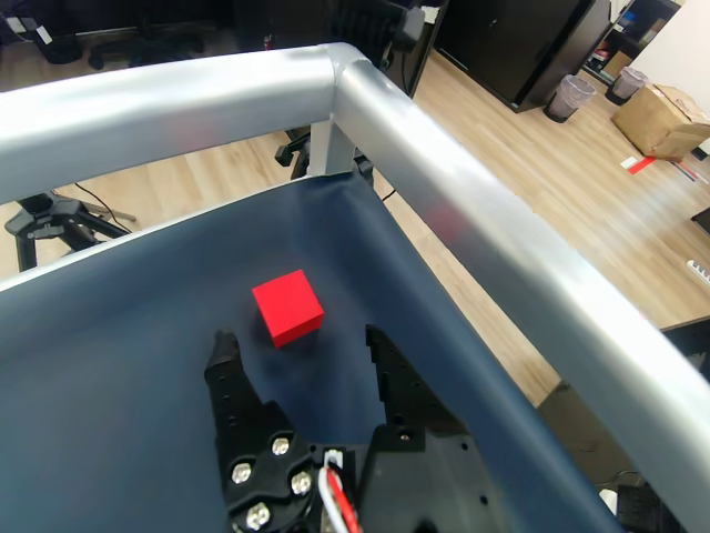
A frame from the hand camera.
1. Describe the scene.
A black gripper is over a dark blue surface with a red cube on it, and silver metal bars run above the surface's edges. Beyond is a light wood-look floor with a cardboard box, waste bins and dark furniture.
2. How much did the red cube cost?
Can't tell from the photo.
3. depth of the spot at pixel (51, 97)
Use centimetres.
10.5cm
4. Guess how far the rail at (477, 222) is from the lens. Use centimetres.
12.5cm
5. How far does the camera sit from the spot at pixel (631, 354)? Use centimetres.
9.9cm
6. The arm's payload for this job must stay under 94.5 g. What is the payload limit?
94.5 g
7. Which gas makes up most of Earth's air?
Nitrogen makes up most of Earth's air.
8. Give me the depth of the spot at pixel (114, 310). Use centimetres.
15.5cm
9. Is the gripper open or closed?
The gripper is open.
